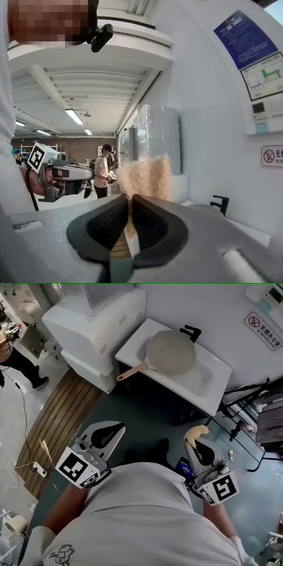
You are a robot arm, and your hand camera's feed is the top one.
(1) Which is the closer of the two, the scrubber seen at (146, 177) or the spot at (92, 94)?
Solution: the scrubber seen at (146, 177)
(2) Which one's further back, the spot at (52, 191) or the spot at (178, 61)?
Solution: the spot at (178, 61)
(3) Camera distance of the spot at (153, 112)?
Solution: 90.4 cm
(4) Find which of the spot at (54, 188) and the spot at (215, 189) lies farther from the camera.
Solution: the spot at (215, 189)
